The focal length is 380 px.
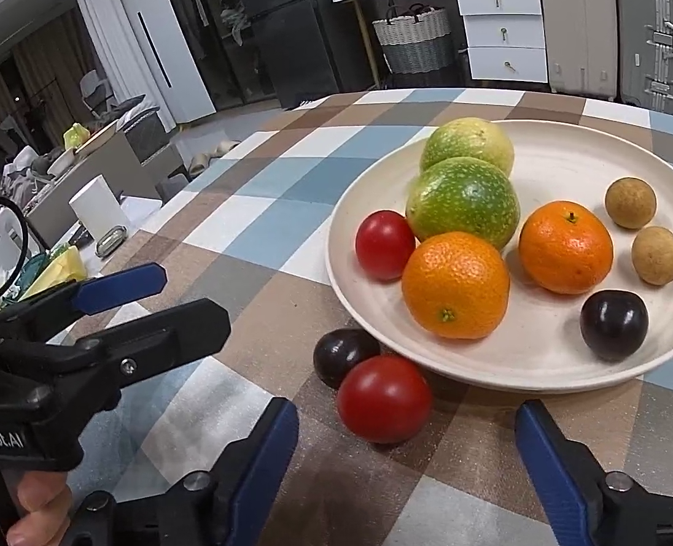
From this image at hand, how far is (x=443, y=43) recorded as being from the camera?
5.814ft

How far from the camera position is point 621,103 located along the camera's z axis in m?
1.252

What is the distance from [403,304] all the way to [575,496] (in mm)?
132

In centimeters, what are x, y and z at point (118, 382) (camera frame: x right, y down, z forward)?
(-7.5, 3.3, 10.7)

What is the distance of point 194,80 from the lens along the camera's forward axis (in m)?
3.284

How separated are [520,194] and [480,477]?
0.588 feet

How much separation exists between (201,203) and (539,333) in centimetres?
36.4

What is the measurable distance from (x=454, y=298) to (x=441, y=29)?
214.5 centimetres

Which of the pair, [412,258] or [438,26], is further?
[438,26]

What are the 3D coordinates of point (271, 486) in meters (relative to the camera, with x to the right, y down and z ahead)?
(-0.020, 0.057, 0.090)

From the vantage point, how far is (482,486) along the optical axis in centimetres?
11.6

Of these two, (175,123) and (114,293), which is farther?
(175,123)

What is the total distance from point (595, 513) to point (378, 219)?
15.9 centimetres

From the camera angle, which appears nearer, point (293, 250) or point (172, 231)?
point (293, 250)

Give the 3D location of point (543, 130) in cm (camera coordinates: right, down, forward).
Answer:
(14.8, -11.2, 23.7)

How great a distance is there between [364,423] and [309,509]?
0.048 metres

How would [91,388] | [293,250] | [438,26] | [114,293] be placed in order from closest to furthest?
[91,388] < [114,293] < [293,250] < [438,26]

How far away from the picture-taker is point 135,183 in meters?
1.341

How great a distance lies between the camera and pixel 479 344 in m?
0.157

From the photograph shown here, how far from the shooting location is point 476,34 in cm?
153.6

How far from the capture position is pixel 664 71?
96.5cm

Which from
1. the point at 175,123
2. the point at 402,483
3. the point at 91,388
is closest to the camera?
the point at 91,388

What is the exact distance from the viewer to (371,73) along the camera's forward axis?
244.2 centimetres
